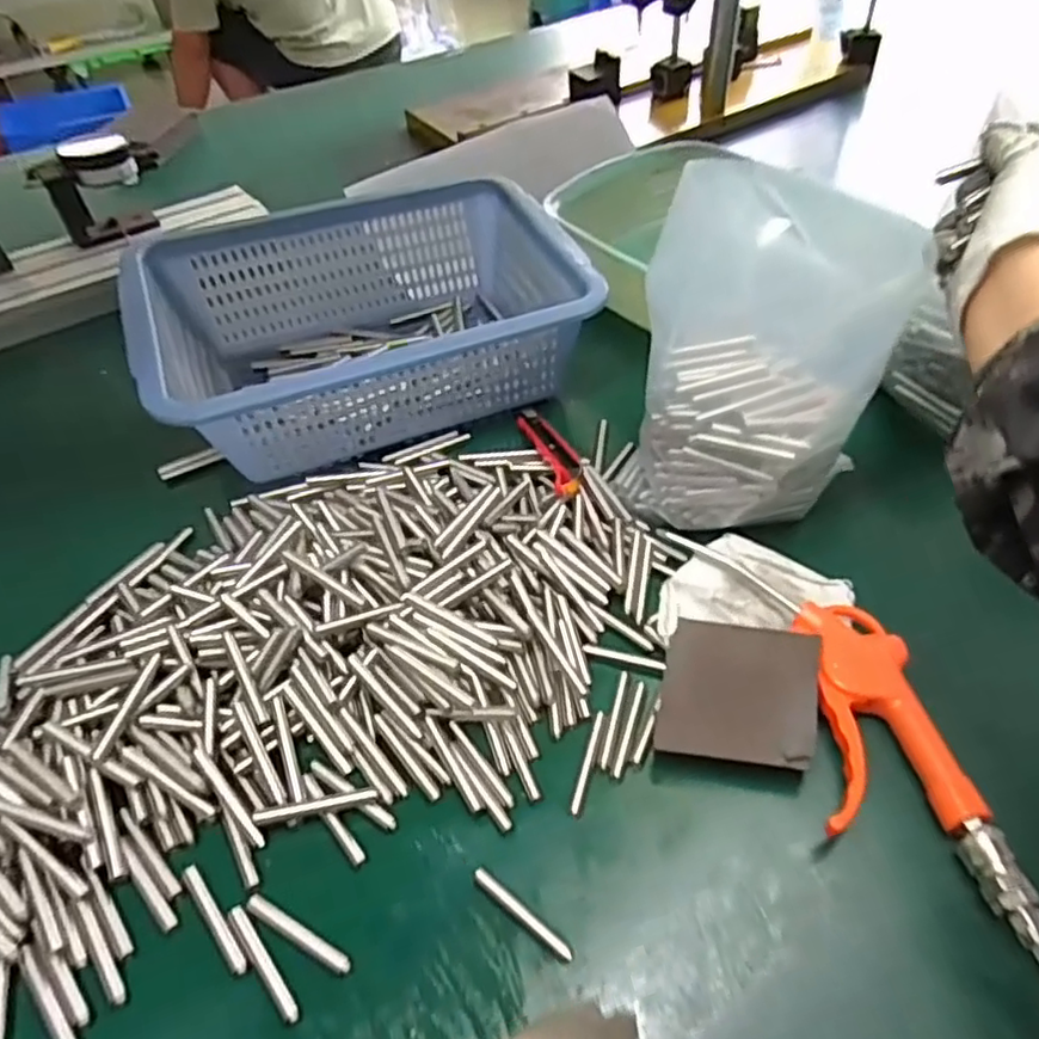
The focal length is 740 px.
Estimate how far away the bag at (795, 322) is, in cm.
44.2
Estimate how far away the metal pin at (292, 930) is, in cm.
33.3
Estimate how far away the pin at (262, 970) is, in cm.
32.3
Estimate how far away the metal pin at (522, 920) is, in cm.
34.3
